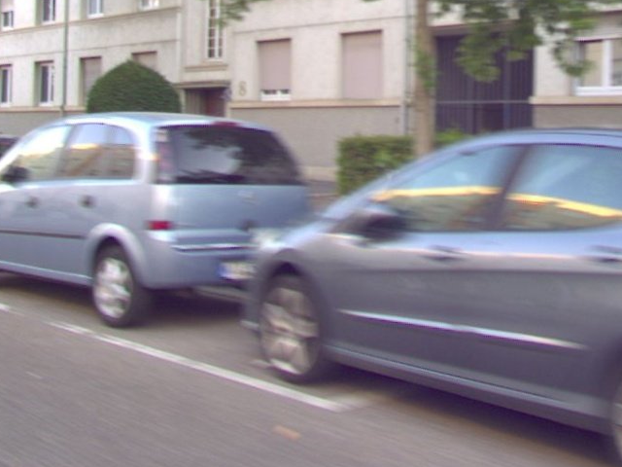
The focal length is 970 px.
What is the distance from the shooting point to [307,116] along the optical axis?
25.9m

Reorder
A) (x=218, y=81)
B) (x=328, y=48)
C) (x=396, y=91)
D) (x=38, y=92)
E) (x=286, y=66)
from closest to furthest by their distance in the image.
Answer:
(x=396, y=91)
(x=328, y=48)
(x=286, y=66)
(x=218, y=81)
(x=38, y=92)

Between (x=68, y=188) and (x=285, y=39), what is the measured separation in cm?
1905

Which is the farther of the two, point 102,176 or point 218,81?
point 218,81

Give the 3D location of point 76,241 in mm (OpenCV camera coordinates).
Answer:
(-1825, 39, 7921)

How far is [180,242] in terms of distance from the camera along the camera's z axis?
284 inches

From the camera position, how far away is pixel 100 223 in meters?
7.65

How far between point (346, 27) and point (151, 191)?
18300mm

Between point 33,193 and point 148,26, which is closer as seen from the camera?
point 33,193

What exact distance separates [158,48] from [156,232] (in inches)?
987

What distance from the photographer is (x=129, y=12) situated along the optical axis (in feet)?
107

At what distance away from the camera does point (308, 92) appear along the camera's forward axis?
25.9 m

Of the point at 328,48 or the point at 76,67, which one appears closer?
the point at 328,48

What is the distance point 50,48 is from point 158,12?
24.6 ft

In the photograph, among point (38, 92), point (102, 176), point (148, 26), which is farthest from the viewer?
point (38, 92)

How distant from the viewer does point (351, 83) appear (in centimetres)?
2482

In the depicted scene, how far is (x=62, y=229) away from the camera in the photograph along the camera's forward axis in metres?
8.04

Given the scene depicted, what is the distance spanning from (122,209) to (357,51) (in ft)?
59.1

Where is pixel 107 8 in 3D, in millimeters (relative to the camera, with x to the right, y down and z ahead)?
(-7042, -7578, 33781)

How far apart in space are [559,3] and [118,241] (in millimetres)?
6736

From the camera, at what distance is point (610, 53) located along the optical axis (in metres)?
19.0

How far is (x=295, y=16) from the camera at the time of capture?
26111 mm

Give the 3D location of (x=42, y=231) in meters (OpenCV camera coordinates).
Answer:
(-2.16, -0.04, 8.20)
